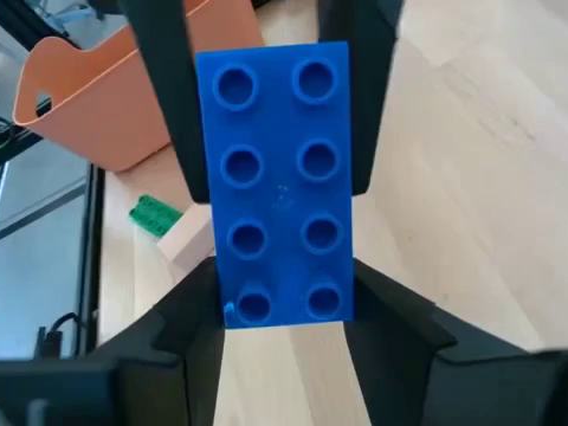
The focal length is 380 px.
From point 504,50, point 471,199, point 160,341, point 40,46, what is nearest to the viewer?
point 160,341

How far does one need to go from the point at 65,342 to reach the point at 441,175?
357 mm

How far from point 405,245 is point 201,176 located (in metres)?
0.21

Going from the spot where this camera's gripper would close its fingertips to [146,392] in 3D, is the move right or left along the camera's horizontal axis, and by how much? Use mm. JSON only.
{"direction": "left", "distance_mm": 16}

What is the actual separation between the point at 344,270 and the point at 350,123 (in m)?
0.03

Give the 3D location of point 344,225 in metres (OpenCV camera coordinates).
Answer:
(0.013, 0.003, 0.086)

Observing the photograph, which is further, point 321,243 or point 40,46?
point 40,46

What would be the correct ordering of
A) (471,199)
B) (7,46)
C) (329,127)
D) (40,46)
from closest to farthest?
(329,127) < (471,199) < (40,46) < (7,46)

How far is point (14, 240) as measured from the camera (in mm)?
1853

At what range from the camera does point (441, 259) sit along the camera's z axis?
0.26 meters

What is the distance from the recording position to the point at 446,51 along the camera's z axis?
0.35 meters

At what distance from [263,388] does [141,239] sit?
0.20m

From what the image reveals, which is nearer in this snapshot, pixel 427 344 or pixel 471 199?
pixel 427 344

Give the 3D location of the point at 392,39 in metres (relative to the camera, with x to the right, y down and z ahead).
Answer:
(0.023, -0.037, 0.084)

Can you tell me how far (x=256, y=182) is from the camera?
8.0cm

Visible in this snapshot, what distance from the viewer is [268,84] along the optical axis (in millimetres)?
78

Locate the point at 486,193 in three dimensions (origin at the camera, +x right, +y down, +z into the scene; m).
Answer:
(0.138, -0.013, 0.274)

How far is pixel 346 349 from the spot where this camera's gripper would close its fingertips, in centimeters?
16.8

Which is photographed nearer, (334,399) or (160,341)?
(160,341)

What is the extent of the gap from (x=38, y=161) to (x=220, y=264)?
2536 millimetres

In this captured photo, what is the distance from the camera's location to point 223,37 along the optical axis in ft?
1.15

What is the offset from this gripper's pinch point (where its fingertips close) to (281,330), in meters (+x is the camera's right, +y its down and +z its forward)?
(-0.003, 0.068, 0.170)

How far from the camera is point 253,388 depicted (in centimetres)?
26.5

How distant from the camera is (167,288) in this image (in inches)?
13.25

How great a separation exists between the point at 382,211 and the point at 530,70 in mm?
157

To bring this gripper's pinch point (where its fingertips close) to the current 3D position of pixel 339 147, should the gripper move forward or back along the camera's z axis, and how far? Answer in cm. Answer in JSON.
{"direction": "back", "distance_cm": 2.8}

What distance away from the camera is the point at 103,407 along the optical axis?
1.35 inches
